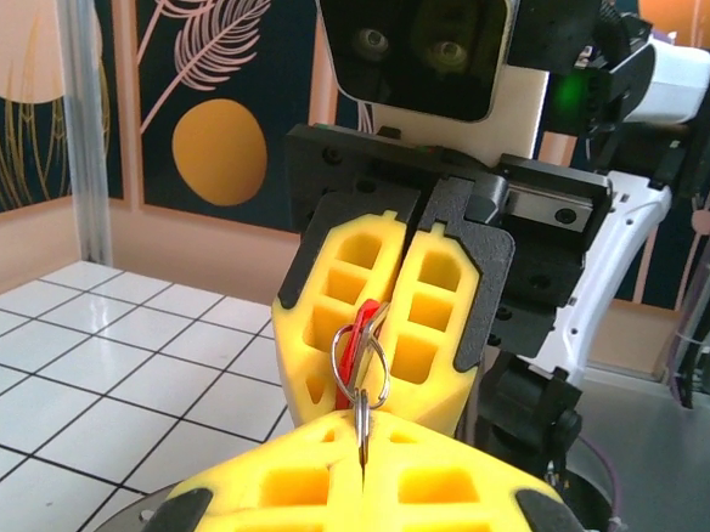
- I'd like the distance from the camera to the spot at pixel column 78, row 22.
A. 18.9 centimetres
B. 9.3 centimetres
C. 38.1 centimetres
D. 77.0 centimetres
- D
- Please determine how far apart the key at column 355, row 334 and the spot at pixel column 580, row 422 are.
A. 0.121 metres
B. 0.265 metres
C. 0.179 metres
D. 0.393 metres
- D
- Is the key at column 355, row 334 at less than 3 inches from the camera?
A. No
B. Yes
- A
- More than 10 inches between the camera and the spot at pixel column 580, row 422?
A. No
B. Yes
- B
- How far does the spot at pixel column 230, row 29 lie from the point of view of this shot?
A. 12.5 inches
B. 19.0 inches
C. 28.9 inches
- C
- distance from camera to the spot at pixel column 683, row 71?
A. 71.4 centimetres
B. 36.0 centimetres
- B
